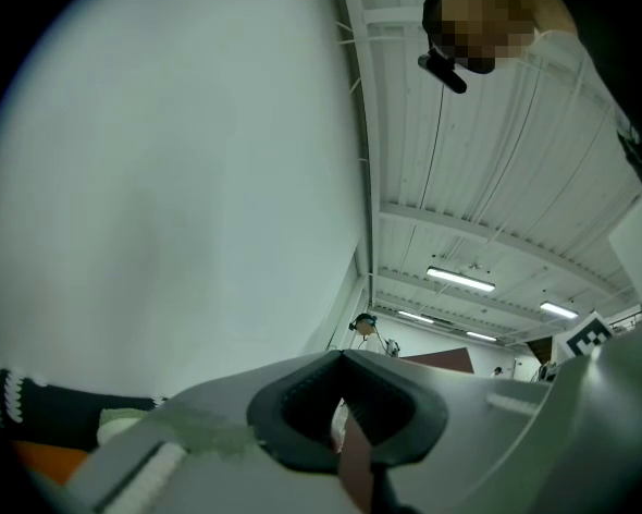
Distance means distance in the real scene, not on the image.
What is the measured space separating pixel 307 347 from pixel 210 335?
1064mm

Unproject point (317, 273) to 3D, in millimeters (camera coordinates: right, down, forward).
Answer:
(-31, 133, 1293)

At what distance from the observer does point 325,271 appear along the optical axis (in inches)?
56.69

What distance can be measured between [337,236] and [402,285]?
10.123ft

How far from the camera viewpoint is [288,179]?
0.785m

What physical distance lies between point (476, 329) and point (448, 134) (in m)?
5.223

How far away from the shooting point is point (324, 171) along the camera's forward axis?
1049mm

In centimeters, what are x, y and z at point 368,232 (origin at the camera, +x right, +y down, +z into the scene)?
(74.8, -39.8, 254.6)

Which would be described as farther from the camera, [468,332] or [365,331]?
[468,332]

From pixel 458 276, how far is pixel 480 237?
0.815 meters

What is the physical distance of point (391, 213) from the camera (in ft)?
6.214

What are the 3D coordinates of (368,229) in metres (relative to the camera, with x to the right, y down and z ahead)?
(0.735, -0.442, 2.499)

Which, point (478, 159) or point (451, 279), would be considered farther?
point (451, 279)

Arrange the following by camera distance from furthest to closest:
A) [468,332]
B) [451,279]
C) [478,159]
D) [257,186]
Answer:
[468,332] → [451,279] → [478,159] → [257,186]

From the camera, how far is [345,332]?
2989mm

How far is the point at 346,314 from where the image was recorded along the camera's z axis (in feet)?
10.343

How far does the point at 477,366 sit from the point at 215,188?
6.491 meters

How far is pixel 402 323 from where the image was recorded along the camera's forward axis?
15.110 ft

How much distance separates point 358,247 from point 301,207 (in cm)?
186.4

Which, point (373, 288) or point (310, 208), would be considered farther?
point (373, 288)

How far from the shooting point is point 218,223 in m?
0.532

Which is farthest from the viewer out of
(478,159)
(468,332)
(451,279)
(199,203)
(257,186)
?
(468,332)

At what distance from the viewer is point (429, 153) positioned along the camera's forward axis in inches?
49.00
